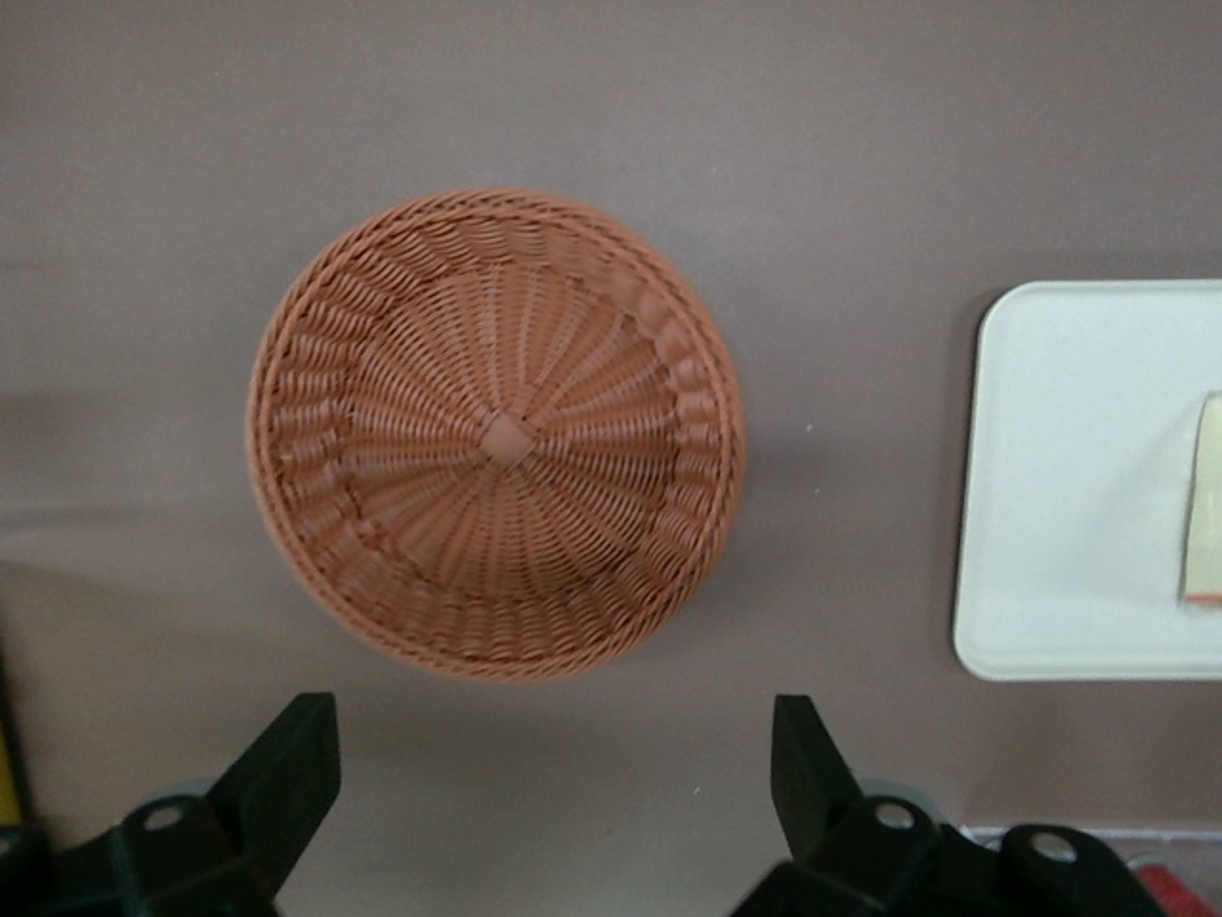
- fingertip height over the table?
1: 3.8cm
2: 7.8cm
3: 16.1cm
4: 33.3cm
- 4
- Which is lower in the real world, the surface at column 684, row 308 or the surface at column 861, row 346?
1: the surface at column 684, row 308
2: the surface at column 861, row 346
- 2
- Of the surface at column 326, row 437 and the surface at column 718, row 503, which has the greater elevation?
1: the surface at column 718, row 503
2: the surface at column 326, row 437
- 1
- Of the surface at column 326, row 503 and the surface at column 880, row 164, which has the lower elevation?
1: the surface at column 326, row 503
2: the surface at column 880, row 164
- 2
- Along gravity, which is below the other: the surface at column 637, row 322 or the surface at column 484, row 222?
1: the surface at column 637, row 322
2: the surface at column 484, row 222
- 1
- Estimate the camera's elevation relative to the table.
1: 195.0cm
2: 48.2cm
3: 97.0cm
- 2
